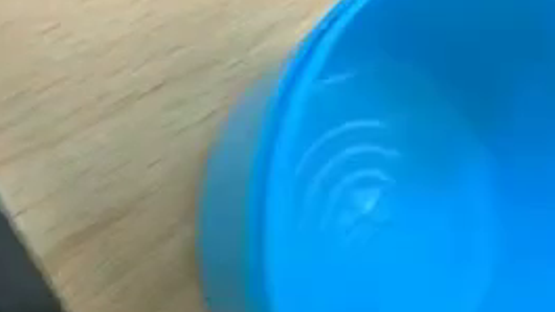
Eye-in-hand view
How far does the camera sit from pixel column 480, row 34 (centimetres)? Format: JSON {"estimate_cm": 17.3}
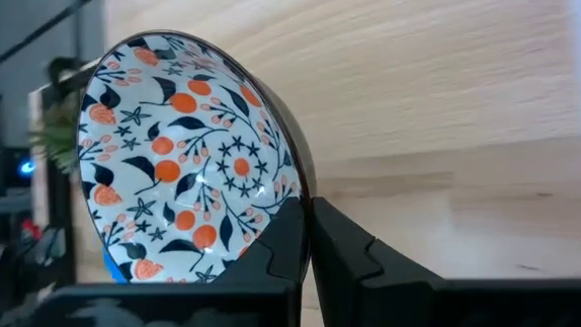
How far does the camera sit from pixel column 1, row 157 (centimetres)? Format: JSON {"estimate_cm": 175.2}
